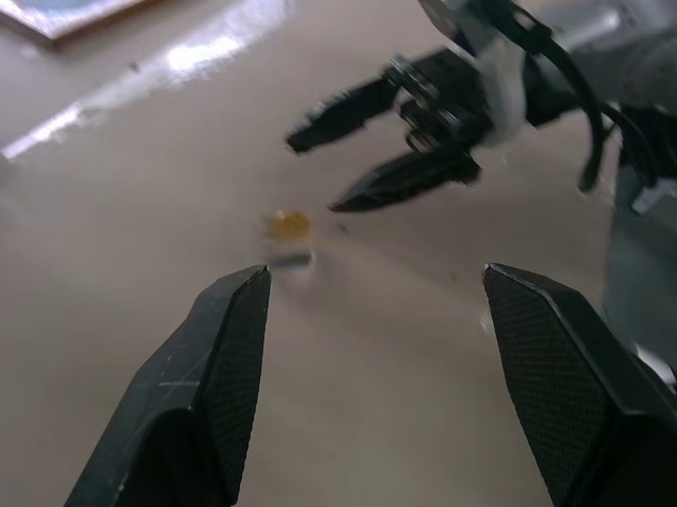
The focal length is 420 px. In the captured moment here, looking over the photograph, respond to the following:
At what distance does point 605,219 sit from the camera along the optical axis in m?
0.343

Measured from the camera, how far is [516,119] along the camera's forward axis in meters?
0.231

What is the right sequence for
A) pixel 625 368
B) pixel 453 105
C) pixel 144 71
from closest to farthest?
pixel 625 368
pixel 453 105
pixel 144 71

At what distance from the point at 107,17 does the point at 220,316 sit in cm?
44.9

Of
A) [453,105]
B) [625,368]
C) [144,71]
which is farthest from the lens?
[144,71]

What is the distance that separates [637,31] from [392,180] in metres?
0.155

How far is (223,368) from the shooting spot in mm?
65

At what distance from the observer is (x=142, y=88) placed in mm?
349

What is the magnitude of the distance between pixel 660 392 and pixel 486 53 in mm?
198

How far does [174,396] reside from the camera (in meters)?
0.058

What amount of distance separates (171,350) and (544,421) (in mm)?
65

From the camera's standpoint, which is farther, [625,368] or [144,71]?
[144,71]

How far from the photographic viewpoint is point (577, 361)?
0.209 feet

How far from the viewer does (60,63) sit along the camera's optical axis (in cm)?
35.6

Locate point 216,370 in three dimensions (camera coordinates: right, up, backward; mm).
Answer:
(-18, -17, -63)

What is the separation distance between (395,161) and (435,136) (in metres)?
0.031

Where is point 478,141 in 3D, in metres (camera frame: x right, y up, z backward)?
(0.081, 0.066, -0.239)

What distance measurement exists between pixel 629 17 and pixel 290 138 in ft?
0.656

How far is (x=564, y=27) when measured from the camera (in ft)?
0.750

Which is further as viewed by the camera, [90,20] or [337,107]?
[90,20]

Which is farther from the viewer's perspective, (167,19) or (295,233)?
(167,19)

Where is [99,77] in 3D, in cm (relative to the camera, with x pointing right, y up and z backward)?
(-20.3, 15.2, -35.2)

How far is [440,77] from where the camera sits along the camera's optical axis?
0.758 feet
